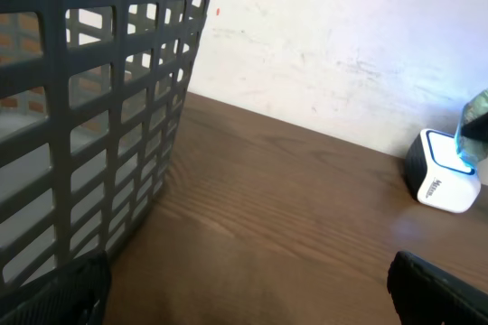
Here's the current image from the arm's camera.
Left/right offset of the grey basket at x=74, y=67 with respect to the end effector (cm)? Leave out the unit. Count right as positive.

-6.3

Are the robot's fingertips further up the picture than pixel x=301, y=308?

yes

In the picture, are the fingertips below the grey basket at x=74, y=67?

yes

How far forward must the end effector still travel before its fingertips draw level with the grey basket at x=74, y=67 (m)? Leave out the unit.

0.041

